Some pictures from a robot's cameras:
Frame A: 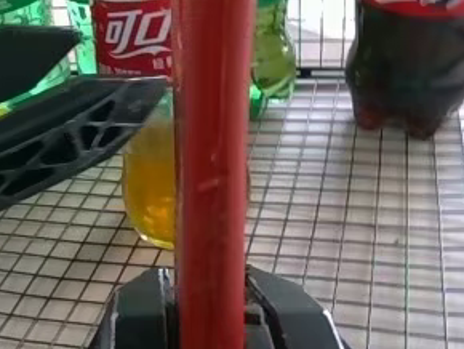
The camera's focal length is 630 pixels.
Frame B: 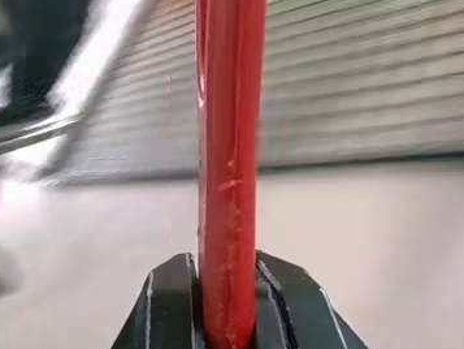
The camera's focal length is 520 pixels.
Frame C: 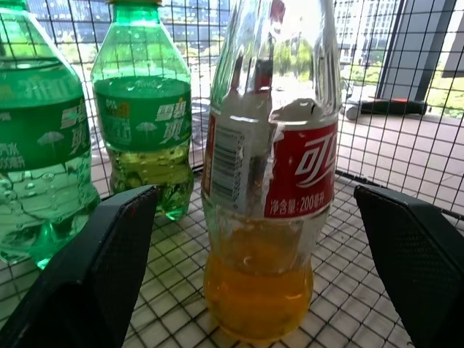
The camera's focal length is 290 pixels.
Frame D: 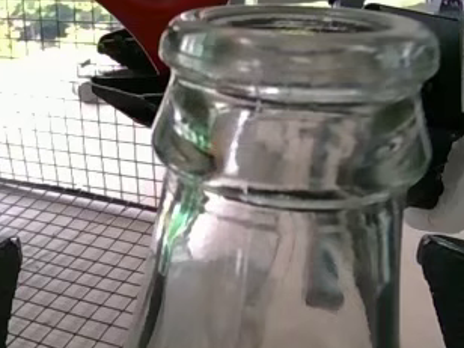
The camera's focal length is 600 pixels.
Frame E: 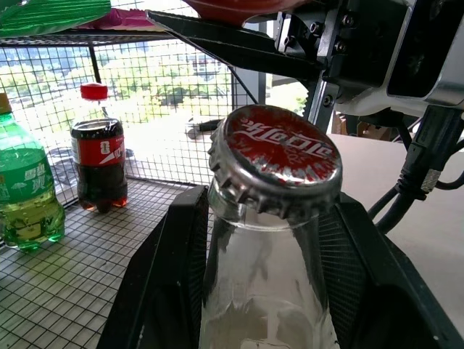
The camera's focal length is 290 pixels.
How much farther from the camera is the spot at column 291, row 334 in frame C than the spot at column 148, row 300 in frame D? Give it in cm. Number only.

6.4

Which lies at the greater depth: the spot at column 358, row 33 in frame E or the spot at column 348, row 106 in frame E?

spot at column 348, row 106 in frame E

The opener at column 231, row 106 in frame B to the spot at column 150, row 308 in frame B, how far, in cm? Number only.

3.1

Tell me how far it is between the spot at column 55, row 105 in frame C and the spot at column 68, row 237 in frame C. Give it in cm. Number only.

7.4

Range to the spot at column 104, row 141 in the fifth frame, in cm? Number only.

33.3

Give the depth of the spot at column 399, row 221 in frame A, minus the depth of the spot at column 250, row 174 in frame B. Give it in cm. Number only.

21.5

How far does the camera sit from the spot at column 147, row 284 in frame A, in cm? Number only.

8.3

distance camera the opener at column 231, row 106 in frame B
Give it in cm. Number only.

6.5

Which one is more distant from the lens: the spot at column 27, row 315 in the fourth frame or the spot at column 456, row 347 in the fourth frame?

spot at column 27, row 315 in the fourth frame

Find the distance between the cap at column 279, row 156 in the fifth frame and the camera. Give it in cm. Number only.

6.8

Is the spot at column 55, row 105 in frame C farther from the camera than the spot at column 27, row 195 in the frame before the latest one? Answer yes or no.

No.

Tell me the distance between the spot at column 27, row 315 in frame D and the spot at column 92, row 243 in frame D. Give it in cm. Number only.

7.9

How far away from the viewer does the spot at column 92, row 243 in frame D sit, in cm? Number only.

35.8

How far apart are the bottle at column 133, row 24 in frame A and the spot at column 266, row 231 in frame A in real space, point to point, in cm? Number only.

10.8

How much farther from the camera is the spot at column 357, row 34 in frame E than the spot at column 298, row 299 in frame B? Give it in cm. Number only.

3.0

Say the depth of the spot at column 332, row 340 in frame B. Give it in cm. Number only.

6.9

